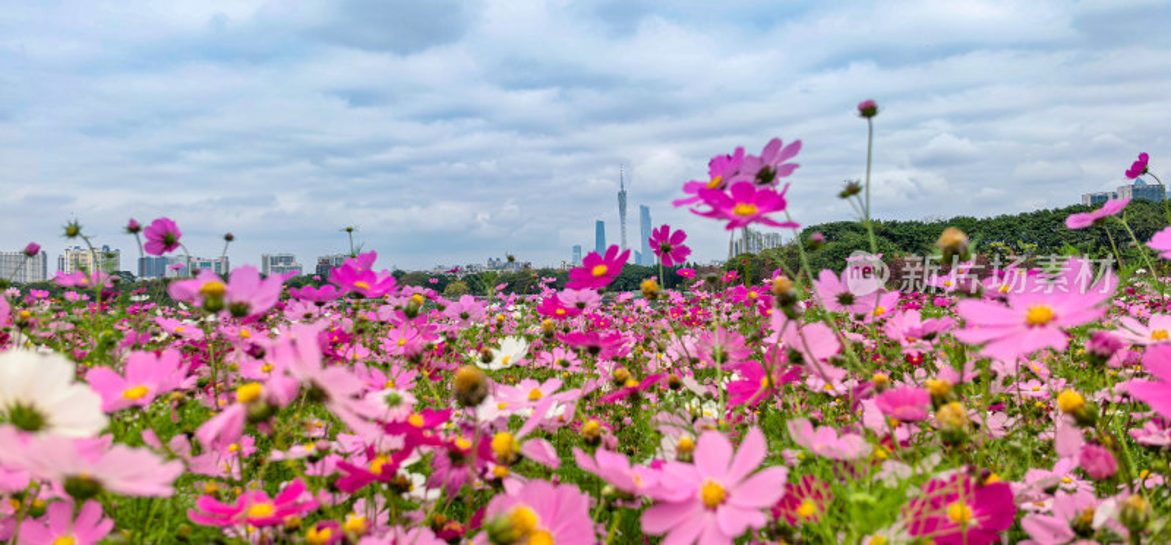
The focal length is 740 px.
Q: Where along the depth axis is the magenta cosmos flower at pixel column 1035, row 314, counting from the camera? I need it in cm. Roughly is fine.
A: 32 cm.
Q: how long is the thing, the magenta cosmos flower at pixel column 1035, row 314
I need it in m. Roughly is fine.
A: 0.07 m.
